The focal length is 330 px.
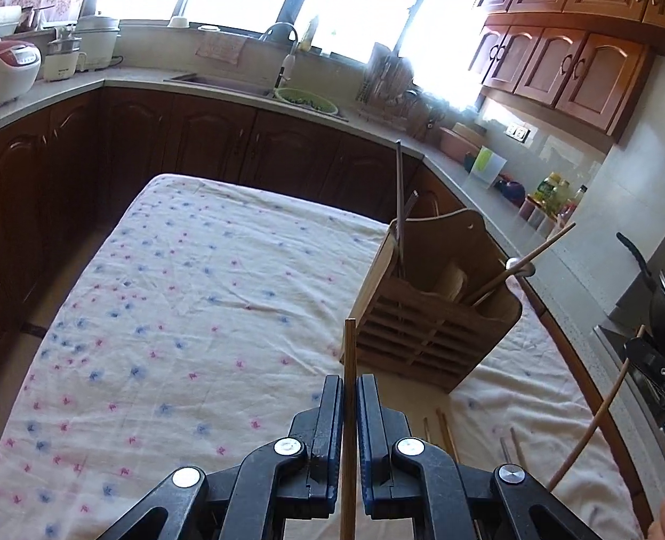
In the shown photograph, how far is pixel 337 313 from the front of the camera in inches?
15.62

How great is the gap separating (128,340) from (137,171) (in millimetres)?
1268

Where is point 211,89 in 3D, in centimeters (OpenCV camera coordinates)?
(-47.4, -71.8, 109.6)

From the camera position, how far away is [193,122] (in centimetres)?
114.2

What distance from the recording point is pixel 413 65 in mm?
1452

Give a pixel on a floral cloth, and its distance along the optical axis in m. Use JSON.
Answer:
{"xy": [191, 301], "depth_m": 0.328}

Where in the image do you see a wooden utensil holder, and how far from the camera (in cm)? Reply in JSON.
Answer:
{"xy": [430, 313], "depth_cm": 29.1}

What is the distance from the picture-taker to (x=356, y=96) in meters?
1.524

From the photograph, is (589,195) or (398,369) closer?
(398,369)

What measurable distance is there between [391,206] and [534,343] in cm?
104.5

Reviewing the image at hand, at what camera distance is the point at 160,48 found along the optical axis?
132.2 cm

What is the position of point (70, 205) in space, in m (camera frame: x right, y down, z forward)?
(-1.098, -0.300, 1.039)

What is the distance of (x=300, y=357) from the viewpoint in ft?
1.054

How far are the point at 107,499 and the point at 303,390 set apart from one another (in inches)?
7.92

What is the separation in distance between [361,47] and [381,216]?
1.073m

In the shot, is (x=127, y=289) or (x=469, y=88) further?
(x=469, y=88)

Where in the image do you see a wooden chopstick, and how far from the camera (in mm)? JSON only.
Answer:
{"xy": [348, 355], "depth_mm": 134}

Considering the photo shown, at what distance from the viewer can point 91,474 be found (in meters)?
0.155

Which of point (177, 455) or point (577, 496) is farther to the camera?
point (577, 496)

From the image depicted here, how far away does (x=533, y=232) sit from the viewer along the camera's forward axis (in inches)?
39.74
